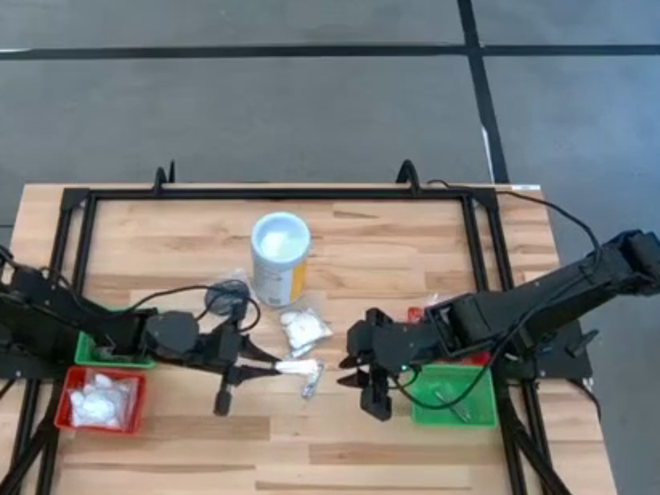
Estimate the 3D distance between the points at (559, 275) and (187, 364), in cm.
55.0
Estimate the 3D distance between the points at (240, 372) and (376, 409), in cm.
21.8
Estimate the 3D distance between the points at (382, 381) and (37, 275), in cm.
52.3
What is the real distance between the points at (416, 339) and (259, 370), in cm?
27.7
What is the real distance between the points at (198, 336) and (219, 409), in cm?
11.8
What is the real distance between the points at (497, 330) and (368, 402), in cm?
20.5
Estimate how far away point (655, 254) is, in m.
0.678
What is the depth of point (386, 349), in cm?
69.0
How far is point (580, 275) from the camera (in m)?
0.661
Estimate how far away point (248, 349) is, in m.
0.825
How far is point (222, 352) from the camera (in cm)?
75.6
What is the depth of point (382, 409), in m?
0.747
